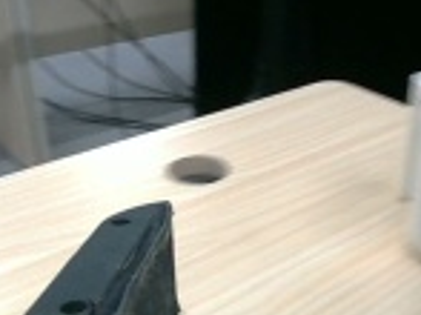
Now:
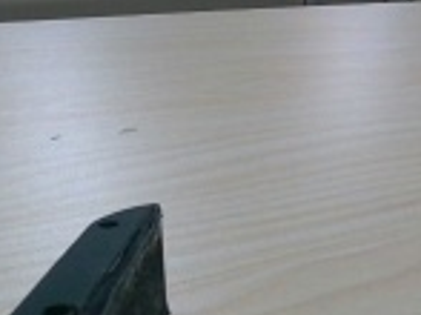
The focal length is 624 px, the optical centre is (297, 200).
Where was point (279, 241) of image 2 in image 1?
out of view
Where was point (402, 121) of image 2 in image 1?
out of view
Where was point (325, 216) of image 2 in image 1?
out of view
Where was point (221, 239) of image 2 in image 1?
out of view
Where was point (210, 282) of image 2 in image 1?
out of view
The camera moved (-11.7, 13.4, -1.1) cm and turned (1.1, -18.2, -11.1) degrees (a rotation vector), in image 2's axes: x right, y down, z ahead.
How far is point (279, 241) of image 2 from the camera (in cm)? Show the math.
Match in image 1: out of view, so can't triangulate
Depth ≈ 22.5 cm
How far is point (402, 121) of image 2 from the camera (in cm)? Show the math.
Match in image 1: out of view, so can't triangulate
Depth ≈ 32.4 cm
